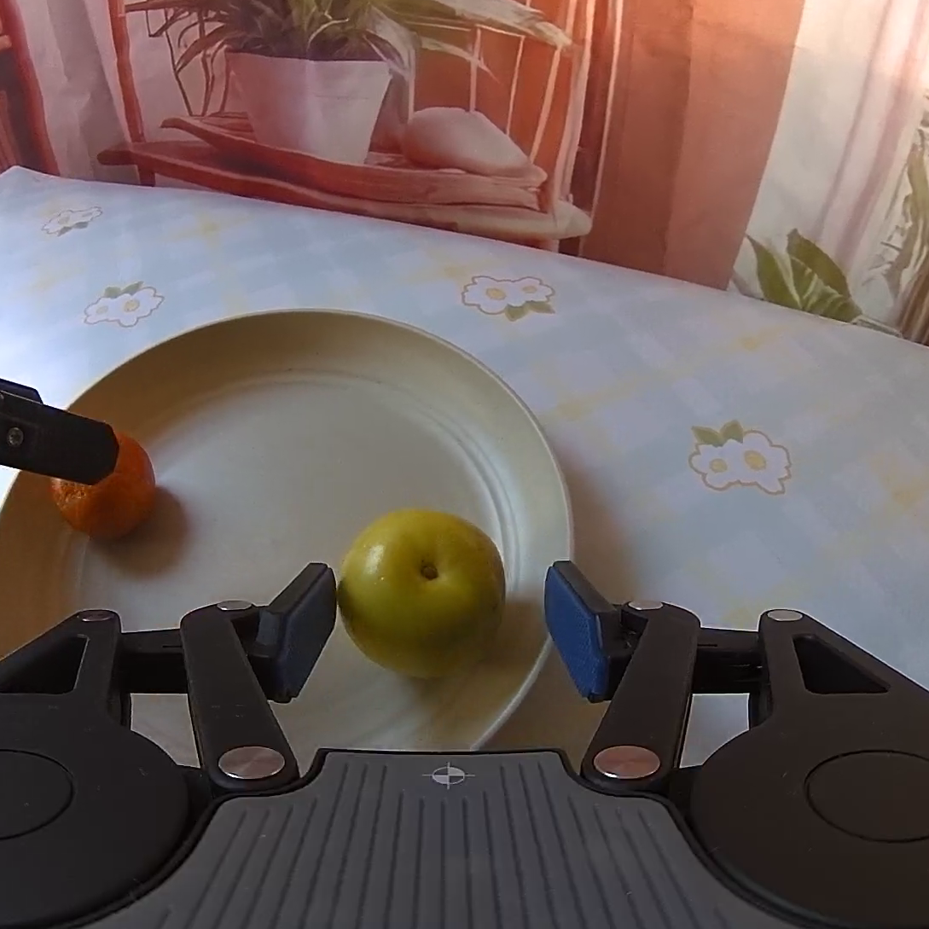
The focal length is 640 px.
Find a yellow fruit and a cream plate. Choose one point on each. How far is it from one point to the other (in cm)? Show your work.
Yellow fruit: at (420, 590), depth ~ 15.3 cm
Cream plate: at (282, 428), depth ~ 24.0 cm
Difference in the image plane ~ 6.8 cm
Depth difference = 24.0 - 15.3 = 8.7 cm
Straight-line distance = sqrt(difference in the image plane**2 + depth difference**2) = sqrt(6.8**2 + 8.7**2) = 11.0 cm
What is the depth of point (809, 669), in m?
0.075
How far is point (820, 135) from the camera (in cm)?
32.1
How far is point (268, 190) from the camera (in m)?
0.495
